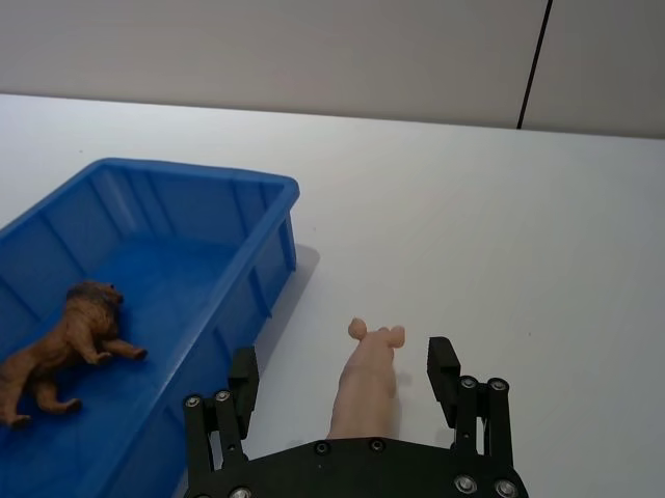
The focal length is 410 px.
Question: Checking: how far is pixel (267, 233) from my camera right now, in millimeters? Roughly is fine.
Answer: approx. 247 mm

Question: Find the blue box and give the pixel.
Answer: (198, 171)

Question: Find the pig and give the pixel.
Answer: (369, 387)

